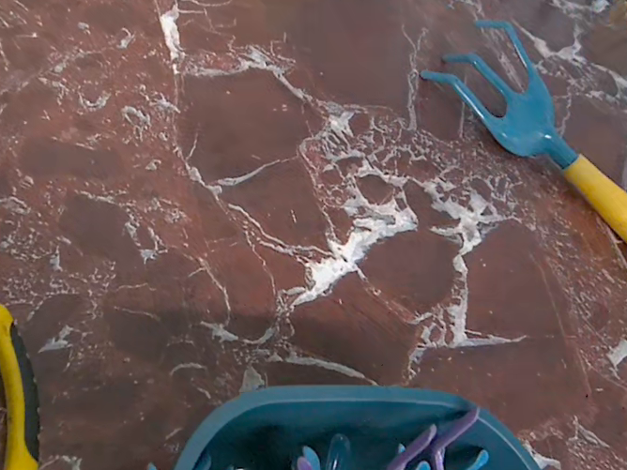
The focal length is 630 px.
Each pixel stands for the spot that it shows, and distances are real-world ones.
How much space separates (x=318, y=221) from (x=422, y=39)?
0.20 metres

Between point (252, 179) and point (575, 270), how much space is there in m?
0.23

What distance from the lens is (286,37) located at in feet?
1.39

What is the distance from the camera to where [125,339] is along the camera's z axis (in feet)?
0.92

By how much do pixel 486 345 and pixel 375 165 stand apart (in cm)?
11.5

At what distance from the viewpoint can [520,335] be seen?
1.351 ft

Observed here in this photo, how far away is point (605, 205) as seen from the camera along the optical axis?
1.612 feet

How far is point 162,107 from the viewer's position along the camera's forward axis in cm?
34.6

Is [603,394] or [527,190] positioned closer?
[603,394]

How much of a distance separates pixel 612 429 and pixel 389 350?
0.15 m

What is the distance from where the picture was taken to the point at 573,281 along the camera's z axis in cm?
45.6

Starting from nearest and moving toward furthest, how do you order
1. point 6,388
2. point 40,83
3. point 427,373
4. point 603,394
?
point 6,388 → point 40,83 → point 427,373 → point 603,394

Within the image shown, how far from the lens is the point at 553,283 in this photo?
1.465 feet

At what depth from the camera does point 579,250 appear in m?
0.47

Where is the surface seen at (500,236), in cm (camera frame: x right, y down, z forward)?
(11.3, -0.1, 44.0)

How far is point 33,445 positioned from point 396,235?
0.775ft

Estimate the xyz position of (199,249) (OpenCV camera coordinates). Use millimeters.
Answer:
(-60, 6, 321)

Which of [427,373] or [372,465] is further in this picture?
[427,373]

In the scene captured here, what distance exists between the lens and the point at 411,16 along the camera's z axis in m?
0.51

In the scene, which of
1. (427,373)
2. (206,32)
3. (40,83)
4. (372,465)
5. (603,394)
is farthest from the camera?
(603,394)

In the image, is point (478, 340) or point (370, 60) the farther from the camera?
point (370, 60)

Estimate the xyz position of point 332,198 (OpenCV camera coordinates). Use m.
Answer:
(0.008, -0.021, 0.382)

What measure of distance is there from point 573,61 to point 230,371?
43.8 centimetres
